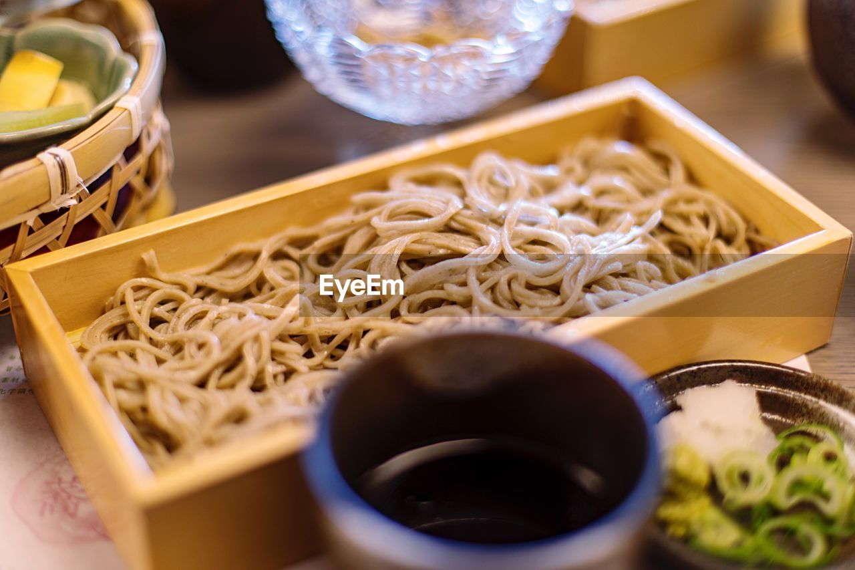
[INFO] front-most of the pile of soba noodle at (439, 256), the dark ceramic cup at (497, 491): dark ceramic cup
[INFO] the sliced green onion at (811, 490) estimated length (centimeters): 1.8
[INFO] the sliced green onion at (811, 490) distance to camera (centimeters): 34.8
